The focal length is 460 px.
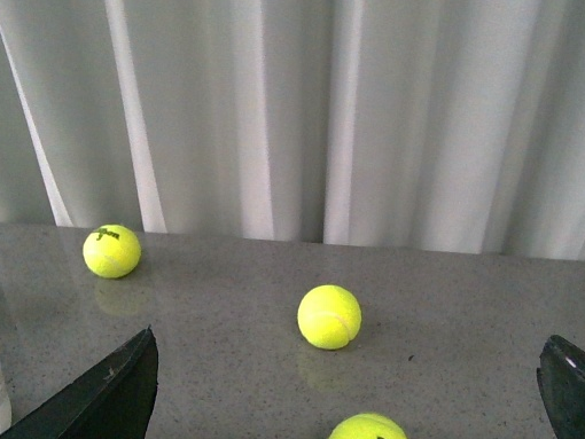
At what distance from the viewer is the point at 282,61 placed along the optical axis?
578mm

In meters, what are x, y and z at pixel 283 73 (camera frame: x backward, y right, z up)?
(-0.587, -0.011, 0.184)

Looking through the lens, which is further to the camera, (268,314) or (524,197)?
(524,197)

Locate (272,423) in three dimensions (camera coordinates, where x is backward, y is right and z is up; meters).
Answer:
(-0.403, -0.018, -0.184)

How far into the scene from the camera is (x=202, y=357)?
1.574ft

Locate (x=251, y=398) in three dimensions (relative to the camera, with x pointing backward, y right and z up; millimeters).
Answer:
(-430, -39, -172)

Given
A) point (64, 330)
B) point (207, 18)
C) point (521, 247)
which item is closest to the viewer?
point (64, 330)

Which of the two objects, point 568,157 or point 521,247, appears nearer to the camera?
point 568,157

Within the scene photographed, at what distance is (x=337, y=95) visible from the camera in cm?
58.9

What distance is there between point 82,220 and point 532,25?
681 mm

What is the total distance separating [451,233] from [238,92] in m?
0.368

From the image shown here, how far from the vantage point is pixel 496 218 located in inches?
26.67

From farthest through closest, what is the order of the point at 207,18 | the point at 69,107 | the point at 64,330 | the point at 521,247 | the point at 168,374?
the point at 521,247 > the point at 69,107 > the point at 207,18 > the point at 64,330 > the point at 168,374

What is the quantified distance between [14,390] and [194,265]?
26.3cm

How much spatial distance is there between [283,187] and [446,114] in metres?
0.244

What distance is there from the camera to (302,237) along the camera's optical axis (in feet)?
2.414

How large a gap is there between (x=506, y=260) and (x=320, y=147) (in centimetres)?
32.0

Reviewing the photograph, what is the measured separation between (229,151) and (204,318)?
25.7 cm

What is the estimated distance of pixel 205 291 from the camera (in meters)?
0.586

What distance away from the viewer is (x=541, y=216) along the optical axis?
0.668 meters

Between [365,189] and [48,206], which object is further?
[48,206]

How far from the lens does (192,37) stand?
0.600m

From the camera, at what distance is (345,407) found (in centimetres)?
42.1
